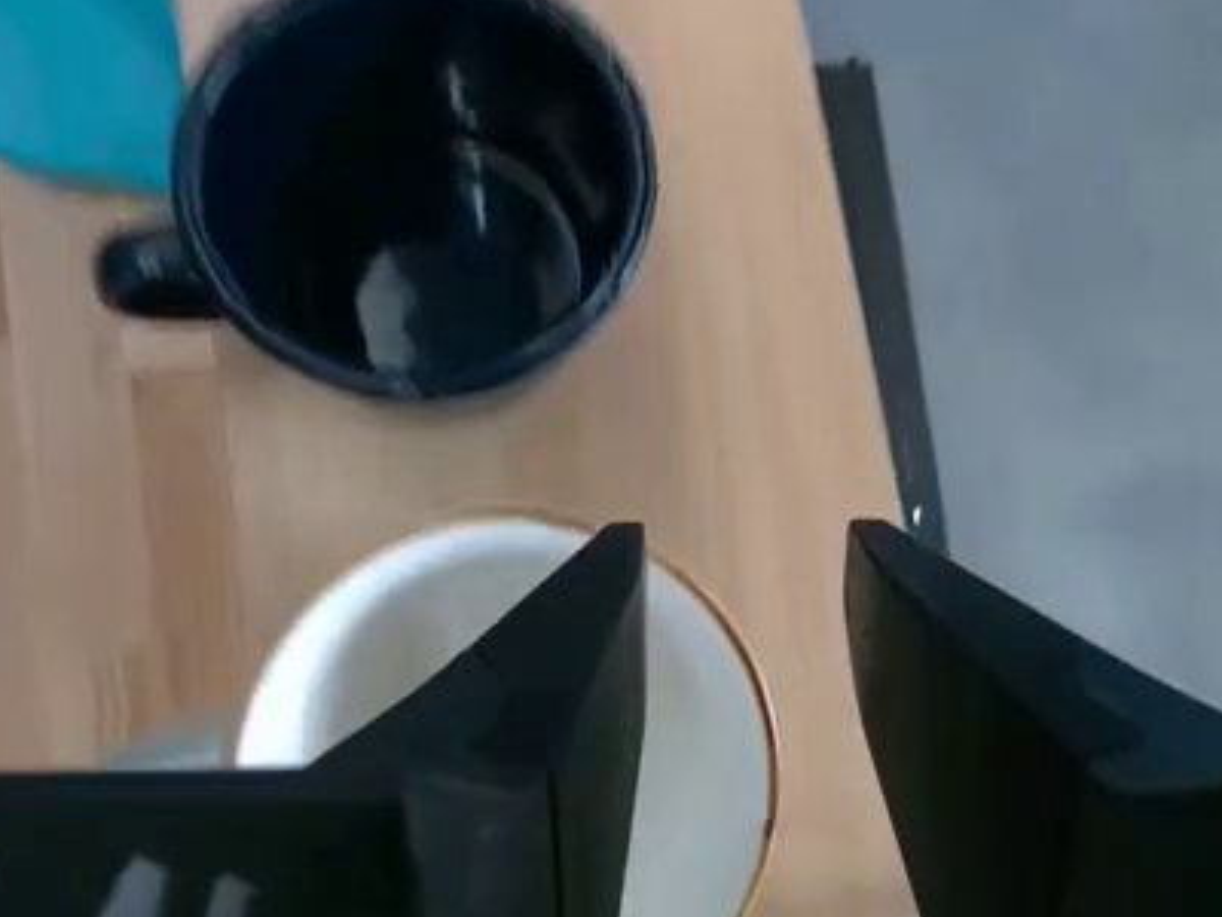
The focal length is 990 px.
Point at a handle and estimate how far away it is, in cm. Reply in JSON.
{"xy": [145, 273], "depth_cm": 22.3}
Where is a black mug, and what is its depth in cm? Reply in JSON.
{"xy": [417, 172], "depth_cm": 25.8}
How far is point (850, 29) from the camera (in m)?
1.36
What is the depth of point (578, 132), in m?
0.24
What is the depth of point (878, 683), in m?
0.09
